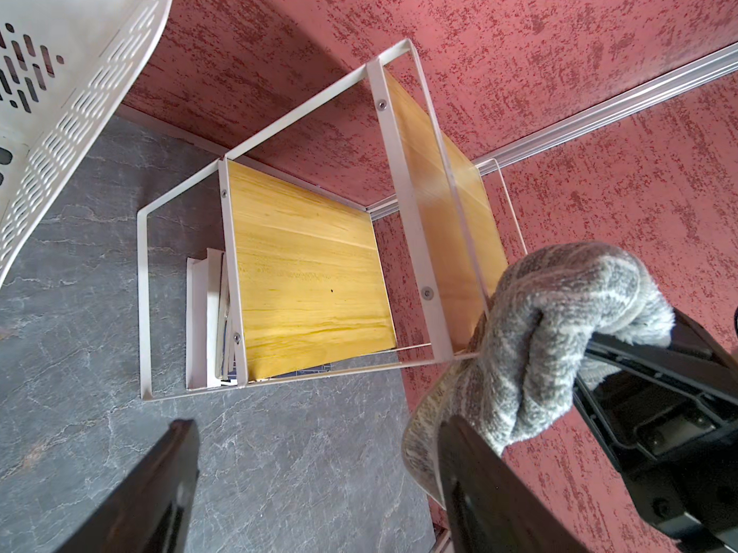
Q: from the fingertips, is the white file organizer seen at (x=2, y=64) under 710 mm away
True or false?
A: true
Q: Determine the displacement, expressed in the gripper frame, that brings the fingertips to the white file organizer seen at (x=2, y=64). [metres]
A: left: 0.250 / up: 0.072 / forward: 0.246
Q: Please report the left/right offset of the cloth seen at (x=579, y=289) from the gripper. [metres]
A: right: 0.111
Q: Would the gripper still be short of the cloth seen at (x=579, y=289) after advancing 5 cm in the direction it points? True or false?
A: true
